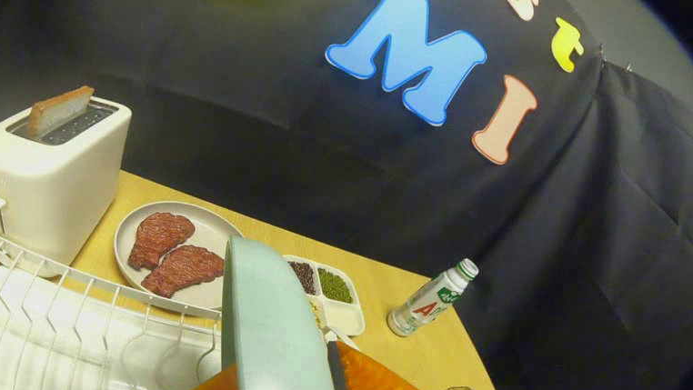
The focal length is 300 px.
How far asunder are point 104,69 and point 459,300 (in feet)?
4.16

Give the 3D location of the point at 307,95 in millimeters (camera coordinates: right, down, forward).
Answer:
(-70, -225, 554)

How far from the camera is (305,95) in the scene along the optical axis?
1.812 ft

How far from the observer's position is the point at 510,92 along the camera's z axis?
0.72 meters

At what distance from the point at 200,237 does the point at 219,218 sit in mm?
50

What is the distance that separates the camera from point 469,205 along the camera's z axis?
0.87 meters

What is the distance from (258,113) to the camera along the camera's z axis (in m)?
0.54

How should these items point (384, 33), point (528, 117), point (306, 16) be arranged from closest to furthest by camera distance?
point (306, 16) < point (384, 33) < point (528, 117)

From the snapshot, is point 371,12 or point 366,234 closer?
point 371,12

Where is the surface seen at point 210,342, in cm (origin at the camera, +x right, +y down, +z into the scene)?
(-14.3, 18.0, 25.8)

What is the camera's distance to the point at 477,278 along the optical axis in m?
0.97

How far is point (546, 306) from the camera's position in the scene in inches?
29.69

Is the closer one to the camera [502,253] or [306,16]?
[306,16]

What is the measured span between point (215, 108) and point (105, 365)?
498 millimetres

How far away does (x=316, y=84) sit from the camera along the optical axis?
0.55 metres

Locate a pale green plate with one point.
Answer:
(276, 363)

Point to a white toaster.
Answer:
(51, 169)

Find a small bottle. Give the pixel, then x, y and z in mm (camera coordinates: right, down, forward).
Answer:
(434,301), at (145, 188, 433)

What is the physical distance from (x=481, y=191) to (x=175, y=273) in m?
0.84

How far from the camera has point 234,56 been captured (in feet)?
1.50

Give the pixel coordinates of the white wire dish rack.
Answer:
(46, 327)
